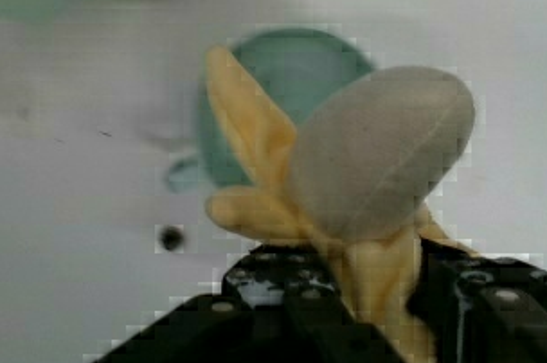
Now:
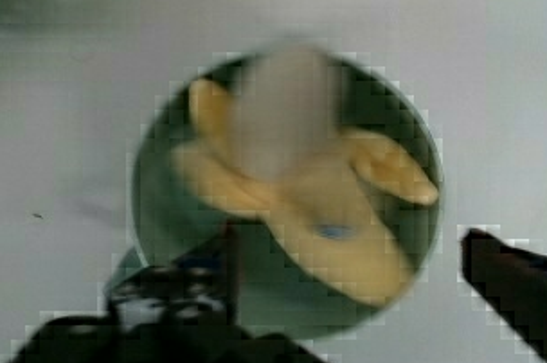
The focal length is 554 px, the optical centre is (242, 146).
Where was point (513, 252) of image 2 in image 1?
on the gripper
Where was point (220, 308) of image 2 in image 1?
on the gripper
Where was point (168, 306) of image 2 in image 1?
on the gripper
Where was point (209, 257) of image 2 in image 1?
on the gripper
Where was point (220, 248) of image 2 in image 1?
on the gripper
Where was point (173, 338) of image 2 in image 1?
on the gripper
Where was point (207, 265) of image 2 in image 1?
on the gripper
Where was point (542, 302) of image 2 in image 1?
on the gripper
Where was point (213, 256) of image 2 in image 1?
on the gripper
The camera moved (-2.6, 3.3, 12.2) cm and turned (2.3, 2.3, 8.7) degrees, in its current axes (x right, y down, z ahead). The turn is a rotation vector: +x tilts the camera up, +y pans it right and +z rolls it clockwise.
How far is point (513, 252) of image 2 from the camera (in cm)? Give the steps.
In image 1: it moves with the camera, so can't triangulate
Depth: about 15.2 cm
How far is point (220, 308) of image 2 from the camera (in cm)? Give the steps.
In image 1: it moves with the camera, so can't triangulate
Depth: about 11.1 cm
